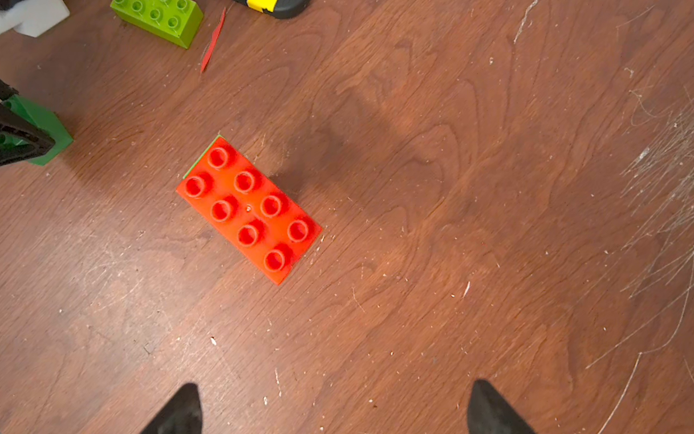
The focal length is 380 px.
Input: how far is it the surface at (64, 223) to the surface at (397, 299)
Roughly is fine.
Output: Looks like 270 mm.
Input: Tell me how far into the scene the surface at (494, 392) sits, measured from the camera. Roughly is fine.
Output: That's 94 mm.
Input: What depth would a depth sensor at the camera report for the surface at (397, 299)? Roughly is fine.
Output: I'd estimate 308 mm.
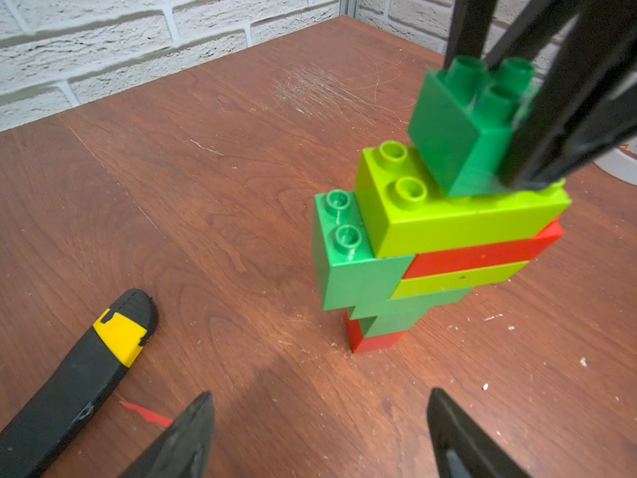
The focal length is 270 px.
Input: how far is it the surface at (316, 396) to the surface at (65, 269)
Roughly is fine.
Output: Looks like 236 mm.
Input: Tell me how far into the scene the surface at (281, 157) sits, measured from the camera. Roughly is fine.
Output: That's 328 mm.
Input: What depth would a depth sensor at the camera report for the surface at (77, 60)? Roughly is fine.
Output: I'd estimate 371 mm.
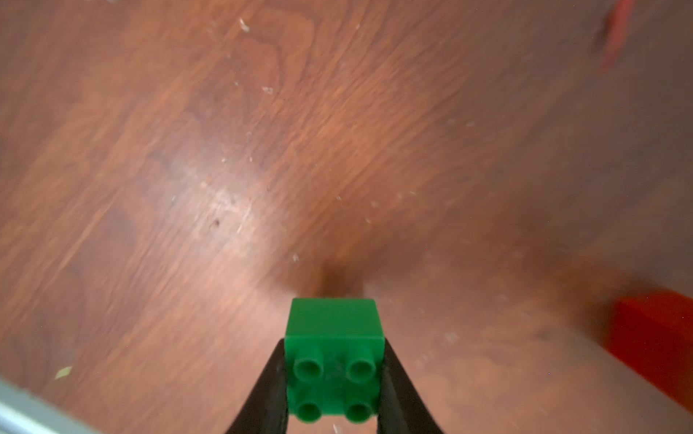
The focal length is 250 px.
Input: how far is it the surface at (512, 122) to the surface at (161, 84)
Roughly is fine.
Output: Looks like 142 mm.
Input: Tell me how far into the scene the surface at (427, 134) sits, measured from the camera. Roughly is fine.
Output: That's 105 mm.
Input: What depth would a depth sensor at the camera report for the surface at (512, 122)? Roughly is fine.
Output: I'd estimate 109 mm.
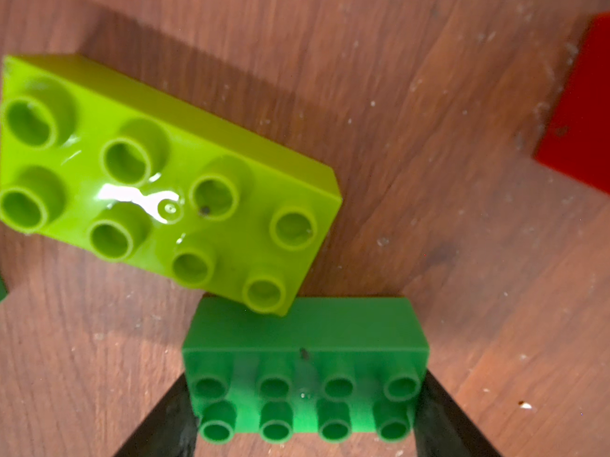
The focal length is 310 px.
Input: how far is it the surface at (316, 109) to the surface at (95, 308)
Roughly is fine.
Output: Looks like 86 mm.
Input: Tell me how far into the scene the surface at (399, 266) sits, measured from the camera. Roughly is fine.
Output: That's 95 mm.
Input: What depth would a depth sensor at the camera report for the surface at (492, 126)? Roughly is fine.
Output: I'd estimate 78 mm.
